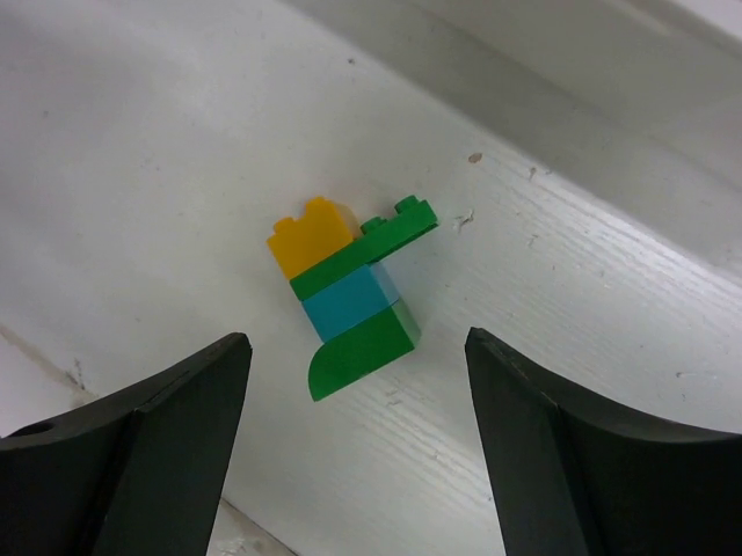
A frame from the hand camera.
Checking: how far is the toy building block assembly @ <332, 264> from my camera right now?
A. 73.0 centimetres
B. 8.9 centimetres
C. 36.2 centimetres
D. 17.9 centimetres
D.
